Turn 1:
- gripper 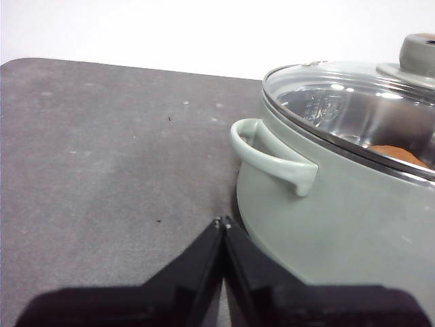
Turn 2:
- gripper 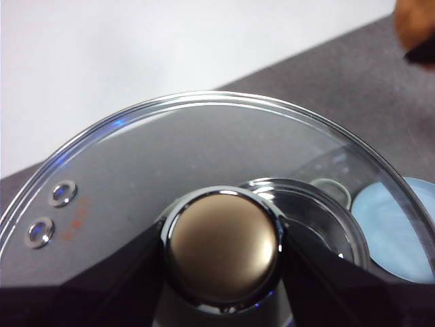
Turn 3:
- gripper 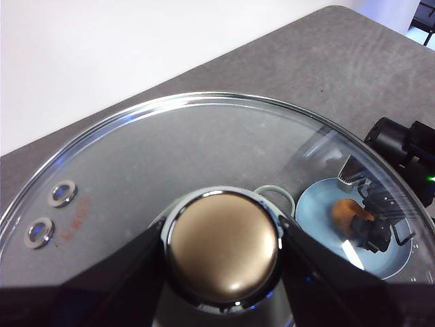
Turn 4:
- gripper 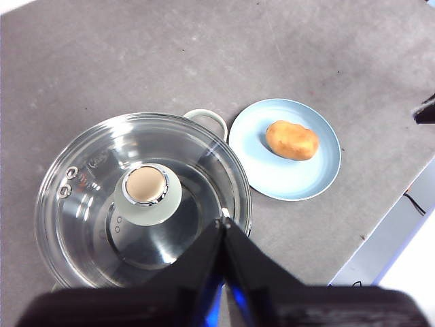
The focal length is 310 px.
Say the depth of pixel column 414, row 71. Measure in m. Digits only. 0.67
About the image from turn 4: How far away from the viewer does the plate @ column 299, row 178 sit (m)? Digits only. 0.54
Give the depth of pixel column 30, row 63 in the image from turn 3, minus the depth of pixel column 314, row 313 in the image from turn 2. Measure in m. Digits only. 0.53
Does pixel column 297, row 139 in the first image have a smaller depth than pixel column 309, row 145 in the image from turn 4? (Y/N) Y
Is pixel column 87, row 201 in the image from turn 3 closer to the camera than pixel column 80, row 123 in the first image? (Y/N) Y
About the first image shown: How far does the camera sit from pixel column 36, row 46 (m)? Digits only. 0.70
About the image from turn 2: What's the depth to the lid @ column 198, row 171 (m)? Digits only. 0.18
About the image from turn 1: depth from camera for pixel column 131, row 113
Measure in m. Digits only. 0.52
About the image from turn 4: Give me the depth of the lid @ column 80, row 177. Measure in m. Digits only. 0.38
